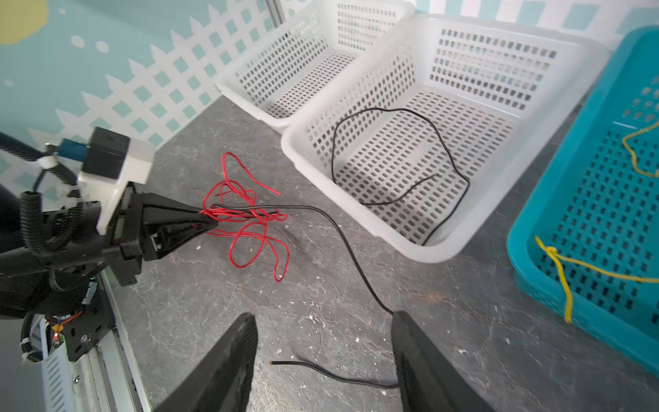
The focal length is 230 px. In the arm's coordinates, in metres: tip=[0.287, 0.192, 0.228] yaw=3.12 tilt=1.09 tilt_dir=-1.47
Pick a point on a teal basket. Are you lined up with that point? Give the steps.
Teal basket: at (589, 210)
Spot straight below the gripper: (368, 358)
Offset right in the picture ≈ 0.285 m
Offset up in the picture ≈ 0.140 m
Picture right, in the arm's axes = (cos(yaw), sin(yaw)) = (cos(3.12), sin(3.12)) = (-1.000, 0.022)
Picture up, in the arm's axes = (-sin(yaw), cos(yaw)) = (-0.022, -1.000)
Move = offset right * picture right + offset up * picture up = 0.285 * (-1.000, 0.022) + 0.140 * (-0.022, -1.000) = (-0.288, -0.134) m
Target = tip + move = (0.287, 0.192) + (-0.288, -0.134) = (-0.001, 0.058) m
Distance to move = sqrt((-0.288)^2 + (-0.134)^2) = 0.318 m
Lined up (within 0.02 m)? 0.318 >= 0.02, so no
